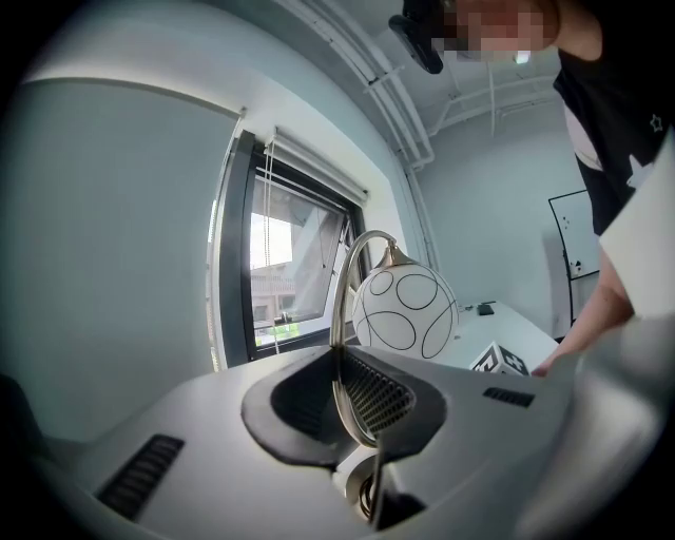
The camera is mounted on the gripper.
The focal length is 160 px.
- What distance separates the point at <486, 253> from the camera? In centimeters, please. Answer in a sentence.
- The point at <486, 253> is at a depth of 146.0 centimeters.
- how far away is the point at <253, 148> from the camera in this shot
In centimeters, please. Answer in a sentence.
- Along the camera's viewing axis, the point at <253, 148> is 49.2 centimeters out.
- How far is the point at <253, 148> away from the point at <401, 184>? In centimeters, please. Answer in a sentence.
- The distance of the point at <253, 148> from the point at <401, 184> is about 131.9 centimeters.
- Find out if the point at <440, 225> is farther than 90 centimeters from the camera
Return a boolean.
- True
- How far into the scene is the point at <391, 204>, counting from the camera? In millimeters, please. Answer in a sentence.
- In camera coordinates, the point at <391, 204> has a depth of 900 millimeters.
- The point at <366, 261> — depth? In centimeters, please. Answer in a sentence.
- The distance from the camera to the point at <366, 261> is 101.0 centimeters.
